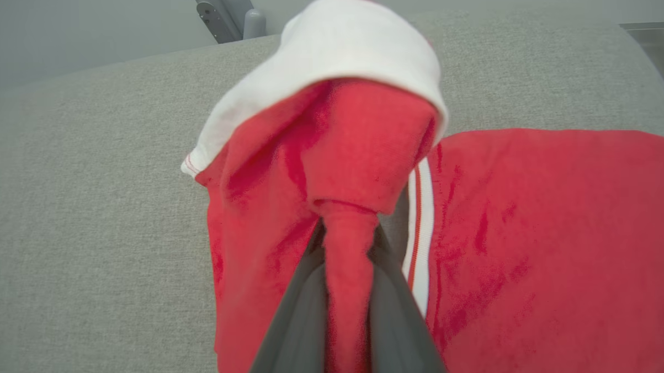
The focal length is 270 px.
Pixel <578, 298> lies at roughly 13cm from the camera.
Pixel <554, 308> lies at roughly 13cm from the camera.
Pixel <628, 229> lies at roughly 14cm from the camera.
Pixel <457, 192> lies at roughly 16cm from the camera.
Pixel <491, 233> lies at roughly 15cm from the camera.
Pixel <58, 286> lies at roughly 20cm from the camera.
